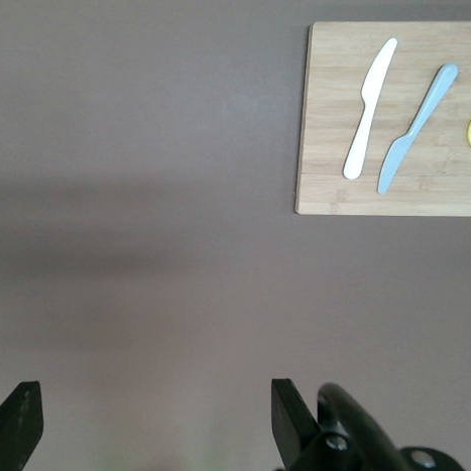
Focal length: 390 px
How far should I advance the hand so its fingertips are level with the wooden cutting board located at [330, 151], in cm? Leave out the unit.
36.6
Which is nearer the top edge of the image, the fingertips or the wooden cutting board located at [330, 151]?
the wooden cutting board located at [330, 151]
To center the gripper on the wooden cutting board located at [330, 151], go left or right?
right
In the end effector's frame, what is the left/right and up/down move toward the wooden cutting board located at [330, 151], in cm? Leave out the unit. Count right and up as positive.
21.0, 13.9
